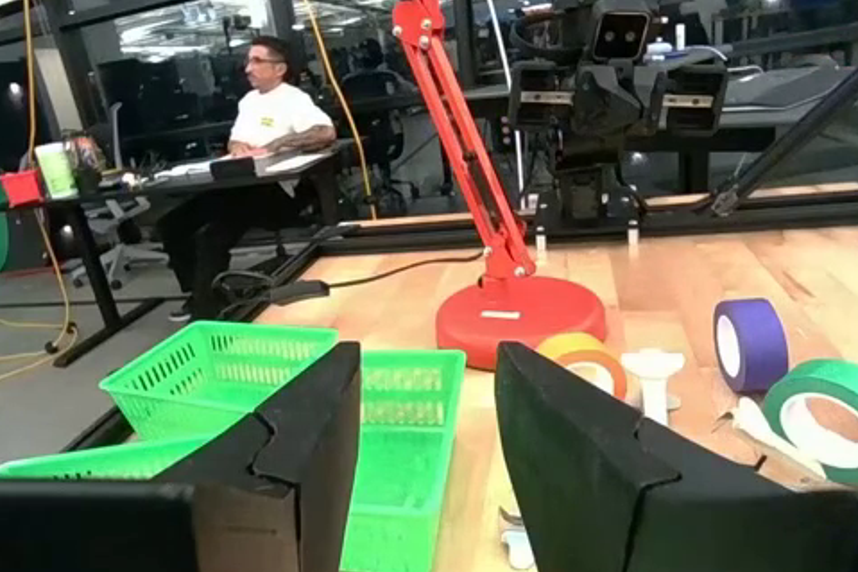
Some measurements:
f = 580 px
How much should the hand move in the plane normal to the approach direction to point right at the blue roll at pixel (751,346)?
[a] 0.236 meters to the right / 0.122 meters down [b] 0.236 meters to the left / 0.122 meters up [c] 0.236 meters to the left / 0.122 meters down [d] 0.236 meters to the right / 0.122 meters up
a
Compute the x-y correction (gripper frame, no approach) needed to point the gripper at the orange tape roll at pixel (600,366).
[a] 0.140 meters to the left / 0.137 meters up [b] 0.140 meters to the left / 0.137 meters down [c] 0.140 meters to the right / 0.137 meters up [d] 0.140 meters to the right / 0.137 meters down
d
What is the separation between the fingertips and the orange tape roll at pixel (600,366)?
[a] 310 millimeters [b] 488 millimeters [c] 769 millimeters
a
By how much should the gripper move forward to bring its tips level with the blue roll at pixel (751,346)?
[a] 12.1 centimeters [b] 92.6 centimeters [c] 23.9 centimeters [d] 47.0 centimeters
c
